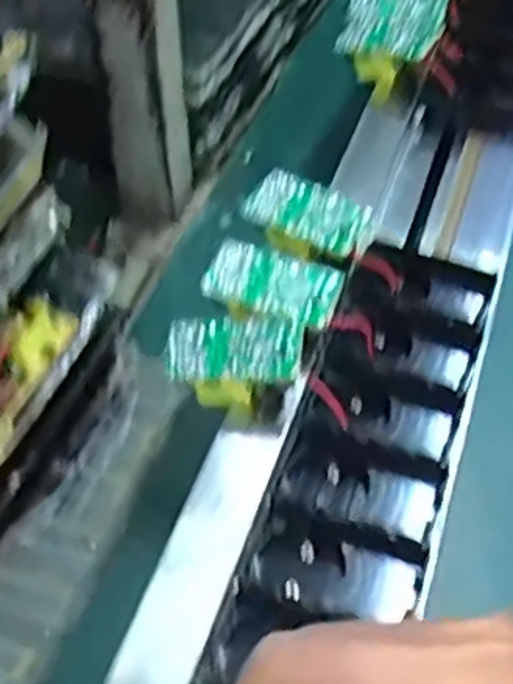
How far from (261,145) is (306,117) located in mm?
46

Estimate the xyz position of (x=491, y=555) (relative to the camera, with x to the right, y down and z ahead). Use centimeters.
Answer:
(12.8, 11.5, 46.7)

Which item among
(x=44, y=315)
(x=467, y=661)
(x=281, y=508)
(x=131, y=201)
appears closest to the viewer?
(x=467, y=661)

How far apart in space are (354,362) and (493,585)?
15.4 centimetres

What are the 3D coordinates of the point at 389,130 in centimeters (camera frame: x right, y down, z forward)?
(8.9, -14.1, 61.2)

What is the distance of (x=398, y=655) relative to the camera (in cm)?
20.3

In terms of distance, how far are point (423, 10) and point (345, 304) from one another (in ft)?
0.908

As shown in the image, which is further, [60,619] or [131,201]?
[131,201]

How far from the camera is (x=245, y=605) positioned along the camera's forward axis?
0.337 meters

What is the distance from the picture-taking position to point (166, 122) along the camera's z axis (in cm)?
56.1

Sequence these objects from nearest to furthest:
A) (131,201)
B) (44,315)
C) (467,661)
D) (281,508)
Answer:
(467,661)
(281,508)
(44,315)
(131,201)

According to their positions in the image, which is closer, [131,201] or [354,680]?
[354,680]

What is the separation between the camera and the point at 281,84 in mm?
793

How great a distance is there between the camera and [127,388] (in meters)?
0.487

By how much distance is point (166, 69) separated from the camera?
543 mm

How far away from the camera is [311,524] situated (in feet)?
1.210

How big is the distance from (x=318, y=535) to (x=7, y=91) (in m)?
0.229

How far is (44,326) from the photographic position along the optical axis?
426 millimetres

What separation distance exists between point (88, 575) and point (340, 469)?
0.133 m

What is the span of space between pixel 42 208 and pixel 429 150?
28.8cm

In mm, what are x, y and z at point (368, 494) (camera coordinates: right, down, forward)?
(51, 70, 399)

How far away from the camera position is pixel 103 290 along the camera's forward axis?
0.463 m
